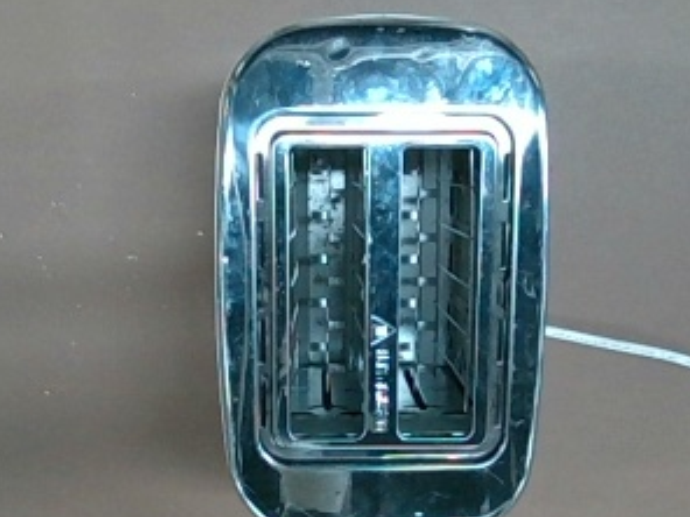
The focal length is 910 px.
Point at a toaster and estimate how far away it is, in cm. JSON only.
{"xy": [381, 310], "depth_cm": 42.7}
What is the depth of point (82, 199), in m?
0.58
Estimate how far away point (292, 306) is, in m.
0.43
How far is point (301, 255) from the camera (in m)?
0.44
